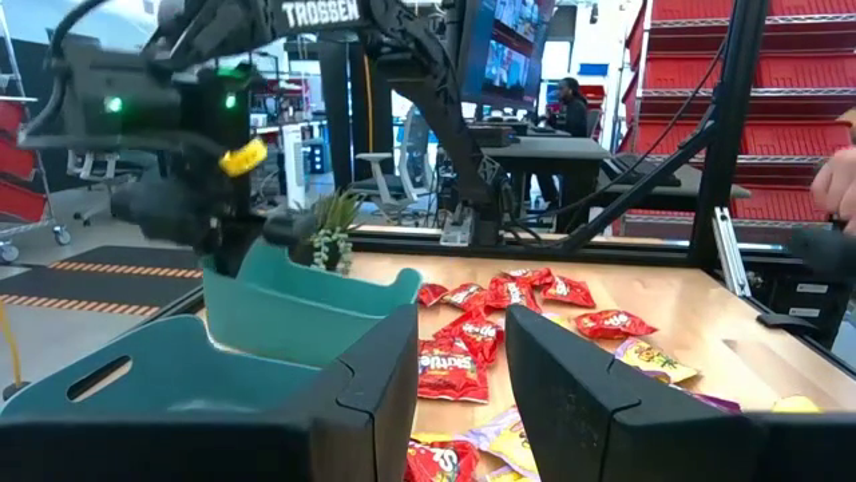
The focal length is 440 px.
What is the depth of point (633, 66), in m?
2.205
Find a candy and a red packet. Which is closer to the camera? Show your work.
Candy: pixel (607, 326), depth ≈ 49.6 cm
Red packet: pixel (510, 293), depth ≈ 57.7 cm
Compare the depths: 49.6 < 57.7
Closer: candy
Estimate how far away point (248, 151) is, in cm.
37.3
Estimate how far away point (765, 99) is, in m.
2.640
